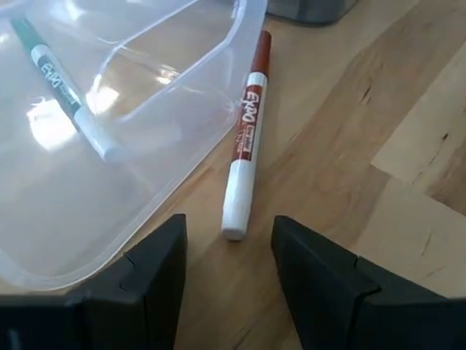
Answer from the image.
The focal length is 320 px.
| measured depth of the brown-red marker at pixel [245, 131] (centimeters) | 13.1 |
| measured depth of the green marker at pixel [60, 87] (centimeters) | 14.1 |
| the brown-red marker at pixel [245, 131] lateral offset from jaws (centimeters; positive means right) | 0.6 |
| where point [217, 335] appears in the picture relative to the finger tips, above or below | below |
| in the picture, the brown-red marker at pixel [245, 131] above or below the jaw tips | above |
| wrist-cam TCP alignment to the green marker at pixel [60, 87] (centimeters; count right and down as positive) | -7.6, -4.5 |
